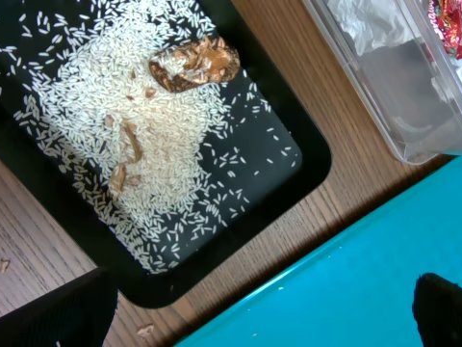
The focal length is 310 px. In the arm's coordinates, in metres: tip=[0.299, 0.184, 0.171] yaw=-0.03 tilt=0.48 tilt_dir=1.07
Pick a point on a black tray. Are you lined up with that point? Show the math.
Black tray: pixel (153, 290)
Going straight down, the gripper lands at: (218, 207)
Gap right in the image ≈ -0.051 m
Gap up in the image ≈ -0.062 m
Image right, in the arm's axes = (cos(yaw), sin(yaw)) = (cos(-0.03), sin(-0.03)) = (1.000, -0.030)
Image up, in the arm's axes = (-sin(yaw), cos(yaw)) = (0.030, 1.000)
Move = gap right × image right + gap up × image up = -0.051 × (1.000, -0.030) + (-0.062) × (0.030, 1.000) = (-0.053, -0.060) m
Target = tip + move = (0.299, 0.184) + (-0.053, -0.060) = (0.246, 0.124) m
Distance to move = √((-0.053)² + (-0.060)²) = 0.080 m
Lined up (within 0.02 m)? 0.080 ≥ 0.02, so no
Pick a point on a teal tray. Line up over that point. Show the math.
Teal tray: pixel (450, 230)
Going straight down, the gripper lands at: (218, 207)
Gap right in the image ≈ 0.236 m
Gap up in the image ≈ -0.029 m
Image right, in the arm's axes = (cos(yaw), sin(yaw)) = (cos(-0.03), sin(-0.03)) = (1.000, -0.030)
Image up, in the arm's axes = (-sin(yaw), cos(yaw)) = (0.030, 1.000)
Move = gap right × image right + gap up × image up = 0.236 × (1.000, -0.030) + (-0.029) × (0.030, 1.000) = (0.235, -0.036) m
Target = tip + move = (0.299, 0.184) + (0.235, -0.036) = (0.534, 0.148) m
Distance to move = √(0.235² + (-0.036)²) = 0.238 m
Lined up before the move (within 0.02 m)? 0.238 ≥ 0.02, so no
